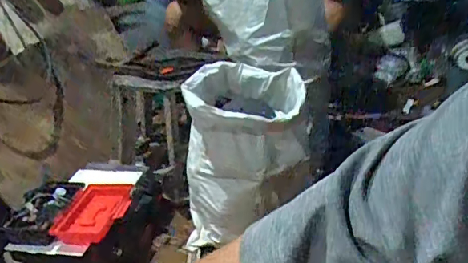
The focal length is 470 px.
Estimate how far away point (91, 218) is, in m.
1.12
